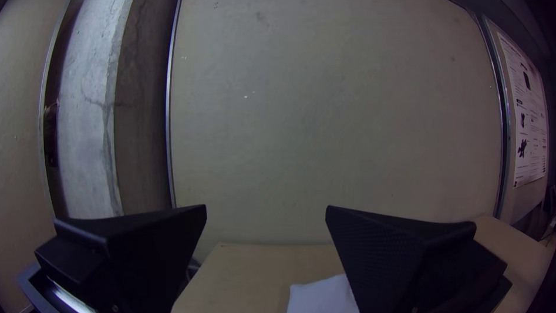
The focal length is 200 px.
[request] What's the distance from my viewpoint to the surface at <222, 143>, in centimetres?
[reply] 61.2 centimetres
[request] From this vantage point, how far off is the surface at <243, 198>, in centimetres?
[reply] 62.4 centimetres
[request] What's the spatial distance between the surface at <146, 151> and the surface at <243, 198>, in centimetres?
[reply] 35.6 centimetres
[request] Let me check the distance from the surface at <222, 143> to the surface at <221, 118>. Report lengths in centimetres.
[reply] 7.7 centimetres
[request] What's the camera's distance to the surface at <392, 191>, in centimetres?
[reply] 58.9 centimetres
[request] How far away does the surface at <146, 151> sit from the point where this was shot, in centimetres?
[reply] 55.6 centimetres
